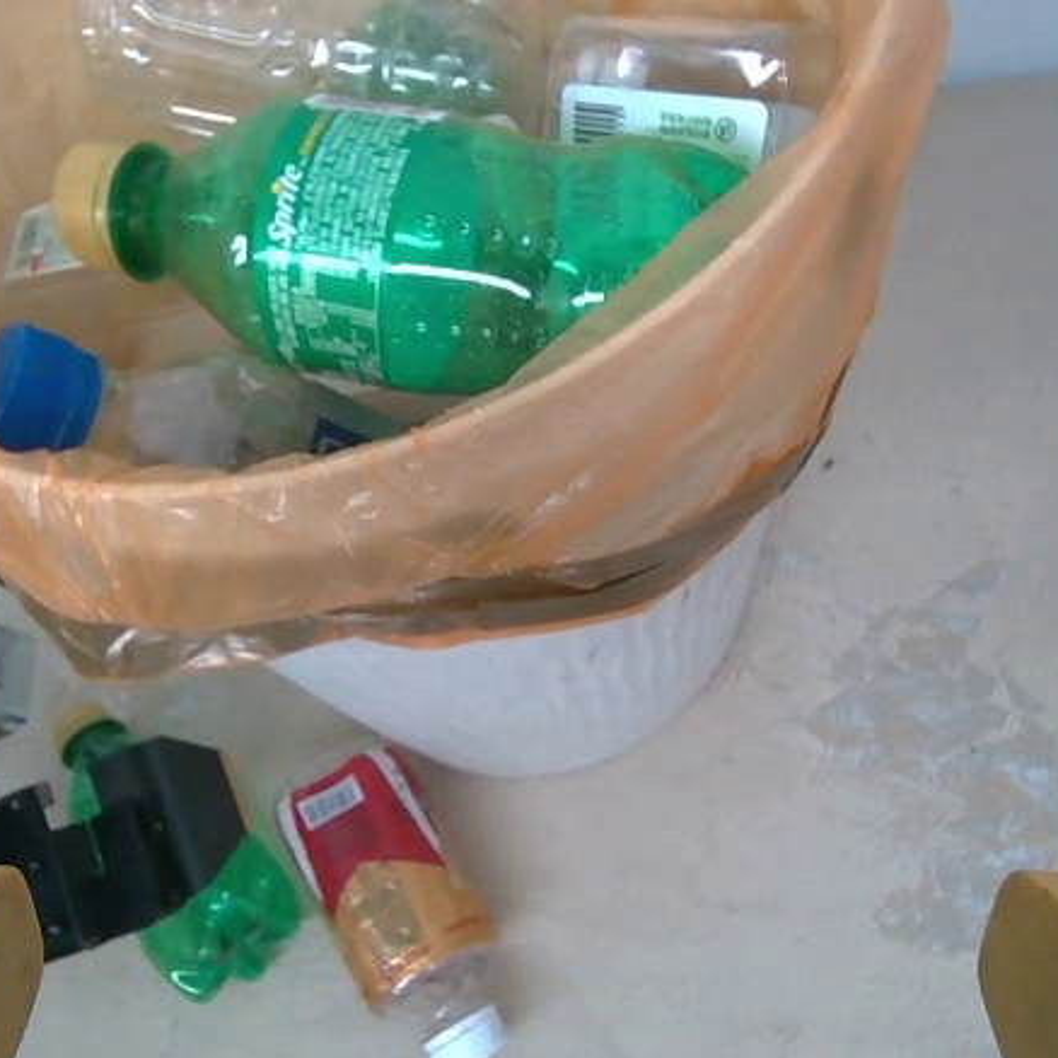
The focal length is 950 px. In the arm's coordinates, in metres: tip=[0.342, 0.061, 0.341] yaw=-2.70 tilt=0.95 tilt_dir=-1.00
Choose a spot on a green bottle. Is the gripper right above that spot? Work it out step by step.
Green bottle: pixel (375, 242)
Going straight down, the gripper lands at: (661, 1026)
Gap right in the picture ~ -0.035 m
Gap up in the picture ~ 0.133 m
Picture right, in the arm's axes = (cos(yaw), sin(yaw)) = (cos(-2.70), sin(-2.70)) = (-0.904, -0.427)
Picture up, in the arm's axes = (-sin(yaw), cos(yaw)) = (0.427, -0.904)
Move = gap right * picture right + gap up * picture up = -0.035 * (-0.904, -0.427) + 0.133 * (0.427, -0.904) = (0.088, -0.105) m
New position = tip + move = (0.342, 0.061) + (0.088, -0.105) = (0.430, -0.044) m
Length of the move = sqrt(0.088**2 + (-0.105)**2) = 0.137 m
Lined up (within 0.02 m)? 0.137 >= 0.02, so no
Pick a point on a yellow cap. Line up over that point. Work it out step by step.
Yellow cap: pixel (85, 170)
Going straight down, the gripper lands at: (661, 1026)
Gap right in the picture ~ -0.108 m
Gap up in the picture ~ 0.171 m
Picture right, in the arm's axes = (cos(yaw), sin(yaw)) = (cos(-2.70), sin(-2.70)) = (-0.904, -0.427)
Picture up, in the arm's axes = (-sin(yaw), cos(yaw)) = (0.427, -0.904)
Move = gap right * picture right + gap up * picture up = -0.108 * (-0.904, -0.427) + 0.171 * (0.427, -0.904) = (0.171, -0.108) m
New position = tip + move = (0.342, 0.061) + (0.171, -0.108) = (0.513, -0.047) m
Length of the move = sqrt(0.171**2 + (-0.108)**2) = 0.202 m
Lined up before the move (within 0.02 m)? 0.202 >= 0.02, so no
